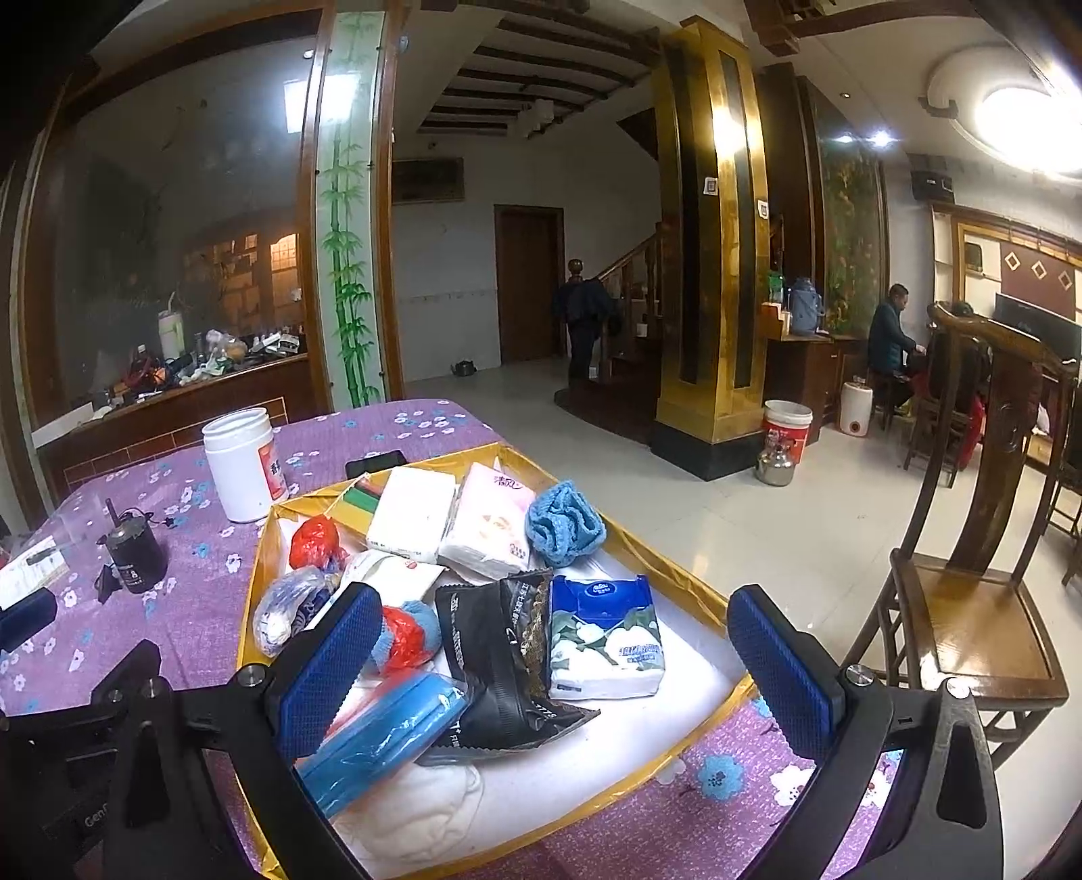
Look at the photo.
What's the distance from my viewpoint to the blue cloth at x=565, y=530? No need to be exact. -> 25 centimeters
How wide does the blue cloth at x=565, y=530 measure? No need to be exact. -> 4 centimeters
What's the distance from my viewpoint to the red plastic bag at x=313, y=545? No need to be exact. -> 27 centimeters
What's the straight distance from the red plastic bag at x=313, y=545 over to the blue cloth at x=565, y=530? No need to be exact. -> 19 centimeters
